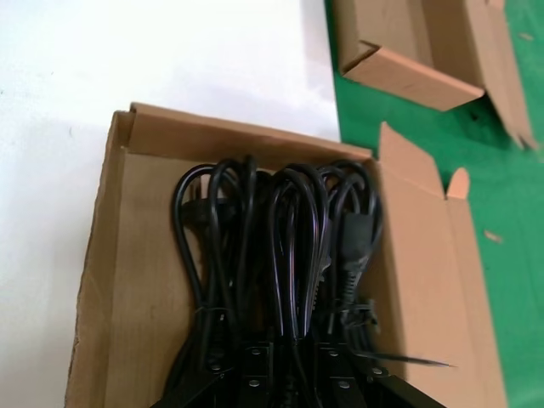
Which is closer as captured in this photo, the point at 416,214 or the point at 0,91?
the point at 0,91

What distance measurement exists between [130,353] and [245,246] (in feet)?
0.31

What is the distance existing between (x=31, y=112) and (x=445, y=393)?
0.37m

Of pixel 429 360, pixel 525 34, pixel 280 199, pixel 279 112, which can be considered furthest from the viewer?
pixel 525 34

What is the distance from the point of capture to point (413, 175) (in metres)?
0.33

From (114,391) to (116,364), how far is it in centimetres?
1.4

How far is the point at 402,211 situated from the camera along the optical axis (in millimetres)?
280

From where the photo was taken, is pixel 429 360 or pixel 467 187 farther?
pixel 467 187

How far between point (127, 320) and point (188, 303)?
0.123 ft

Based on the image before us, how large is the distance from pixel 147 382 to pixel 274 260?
11.3 centimetres

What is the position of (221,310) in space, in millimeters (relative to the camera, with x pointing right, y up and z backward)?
(-30, -61, -194)

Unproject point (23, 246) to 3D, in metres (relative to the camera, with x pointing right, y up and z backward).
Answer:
(-0.144, -0.023, -0.189)

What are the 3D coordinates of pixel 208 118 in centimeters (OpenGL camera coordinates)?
(-3.9, 5.3, -20.1)

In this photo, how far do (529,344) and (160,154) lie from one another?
47.4 centimetres

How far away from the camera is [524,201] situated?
1.566ft

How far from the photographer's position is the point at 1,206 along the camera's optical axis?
189mm

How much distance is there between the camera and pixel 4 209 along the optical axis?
0.621 feet

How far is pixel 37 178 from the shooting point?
0.20 metres

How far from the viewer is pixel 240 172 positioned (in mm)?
217

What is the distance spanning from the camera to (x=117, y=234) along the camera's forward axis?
0.682 ft

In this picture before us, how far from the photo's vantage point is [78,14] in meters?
0.23

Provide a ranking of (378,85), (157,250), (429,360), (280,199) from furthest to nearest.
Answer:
(378,85) → (429,360) → (157,250) → (280,199)
